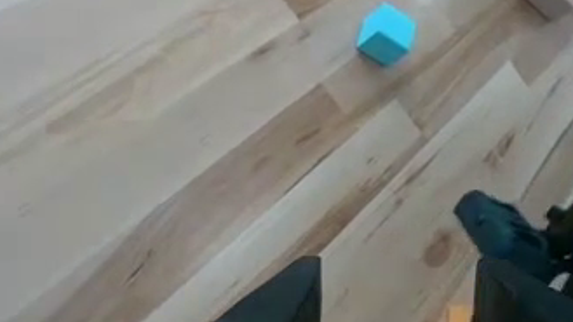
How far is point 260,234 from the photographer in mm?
360

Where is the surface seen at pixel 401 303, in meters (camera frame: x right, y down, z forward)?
(0.082, 0.101, 0.389)

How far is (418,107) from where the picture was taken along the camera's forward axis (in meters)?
0.448

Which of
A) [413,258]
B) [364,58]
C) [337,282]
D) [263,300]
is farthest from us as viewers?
[364,58]

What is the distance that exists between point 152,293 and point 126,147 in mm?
85

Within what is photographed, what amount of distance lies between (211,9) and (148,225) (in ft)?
0.500

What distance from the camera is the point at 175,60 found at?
36.9cm

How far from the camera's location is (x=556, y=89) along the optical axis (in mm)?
533

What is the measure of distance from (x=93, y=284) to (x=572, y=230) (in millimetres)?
270

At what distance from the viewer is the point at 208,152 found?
36.1 centimetres

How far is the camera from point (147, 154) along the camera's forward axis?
344 millimetres

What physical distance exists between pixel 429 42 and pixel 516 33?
0.386 feet

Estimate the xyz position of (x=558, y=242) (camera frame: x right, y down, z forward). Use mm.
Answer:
(158, 48, 310)

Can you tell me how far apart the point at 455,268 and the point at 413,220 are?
52 mm

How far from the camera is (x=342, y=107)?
414mm

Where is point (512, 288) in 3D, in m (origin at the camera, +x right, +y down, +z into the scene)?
(0.037, 0.021, 0.086)

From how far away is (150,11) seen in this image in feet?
1.217

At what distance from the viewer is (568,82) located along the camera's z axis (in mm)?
546

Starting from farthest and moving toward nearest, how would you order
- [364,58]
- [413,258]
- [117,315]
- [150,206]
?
[364,58] → [413,258] → [150,206] → [117,315]

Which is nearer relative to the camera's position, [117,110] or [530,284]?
[530,284]

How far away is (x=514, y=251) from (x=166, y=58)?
0.783 ft

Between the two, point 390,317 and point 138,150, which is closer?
point 138,150

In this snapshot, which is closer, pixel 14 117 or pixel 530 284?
pixel 530 284
